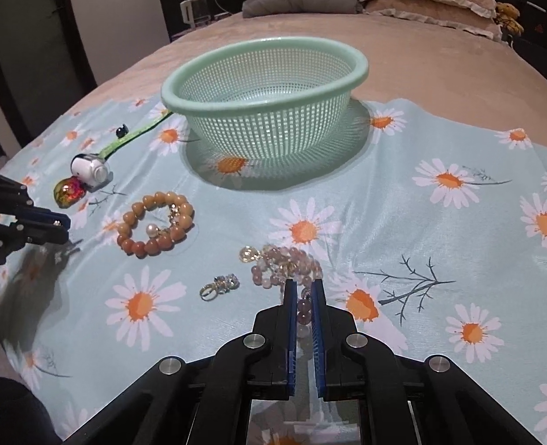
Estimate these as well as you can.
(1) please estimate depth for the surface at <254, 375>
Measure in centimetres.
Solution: 6.5 cm
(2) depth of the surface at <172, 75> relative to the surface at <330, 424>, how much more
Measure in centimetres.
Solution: 14.5 cm
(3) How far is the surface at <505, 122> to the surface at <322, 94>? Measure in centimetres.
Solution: 28.5 cm
